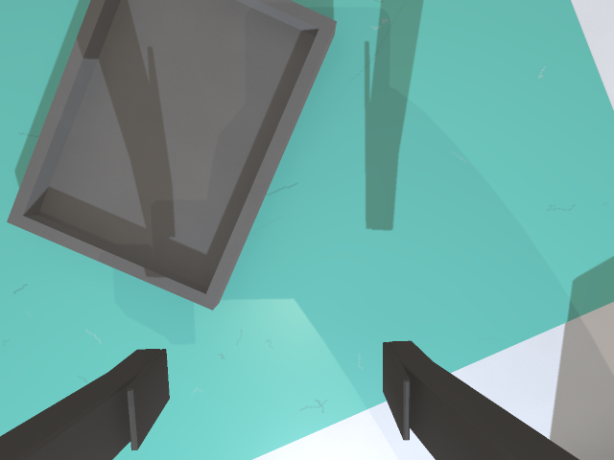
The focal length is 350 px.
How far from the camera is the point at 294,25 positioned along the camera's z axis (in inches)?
5.95

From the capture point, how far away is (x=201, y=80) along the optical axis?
15.4 centimetres

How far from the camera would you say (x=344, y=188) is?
16.0 cm

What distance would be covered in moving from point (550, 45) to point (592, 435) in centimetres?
18.5

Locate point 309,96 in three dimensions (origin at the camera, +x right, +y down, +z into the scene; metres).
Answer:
(0.001, -0.060, 0.158)

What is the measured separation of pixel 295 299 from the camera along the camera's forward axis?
0.164 m

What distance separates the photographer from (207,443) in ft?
0.555

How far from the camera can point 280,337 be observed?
0.543 feet

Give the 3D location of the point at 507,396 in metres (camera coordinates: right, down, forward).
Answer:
(0.096, 0.080, 0.169)

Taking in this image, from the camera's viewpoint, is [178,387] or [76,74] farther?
[178,387]

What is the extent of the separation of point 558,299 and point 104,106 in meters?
0.225

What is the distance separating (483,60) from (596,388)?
6.44 inches

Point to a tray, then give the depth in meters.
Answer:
(171,134), 0.156 meters

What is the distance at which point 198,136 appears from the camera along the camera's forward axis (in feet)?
0.511

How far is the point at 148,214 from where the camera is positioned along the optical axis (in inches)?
6.23

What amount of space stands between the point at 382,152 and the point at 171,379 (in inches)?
5.71
